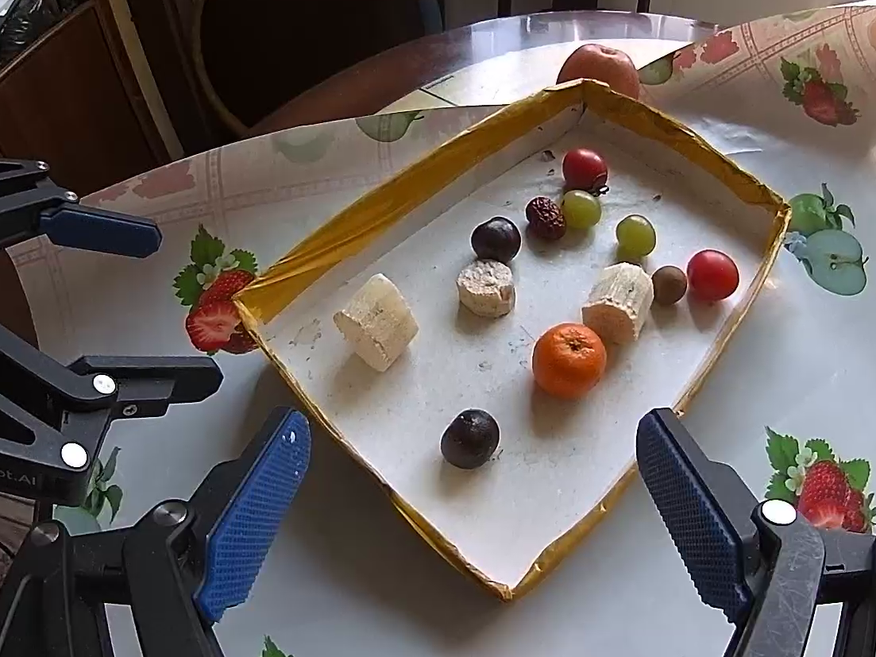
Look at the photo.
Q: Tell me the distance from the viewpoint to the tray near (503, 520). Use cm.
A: 19.7 cm from the camera.
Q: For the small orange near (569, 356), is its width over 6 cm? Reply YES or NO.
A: NO
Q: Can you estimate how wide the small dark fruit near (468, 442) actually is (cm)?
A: About 2.2 cm across.
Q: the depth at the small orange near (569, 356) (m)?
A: It's about 0.218 m away.
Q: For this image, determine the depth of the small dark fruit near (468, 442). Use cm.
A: The depth is 20.1 cm.
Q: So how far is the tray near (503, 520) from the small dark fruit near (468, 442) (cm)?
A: Estimated: 4.0 cm.
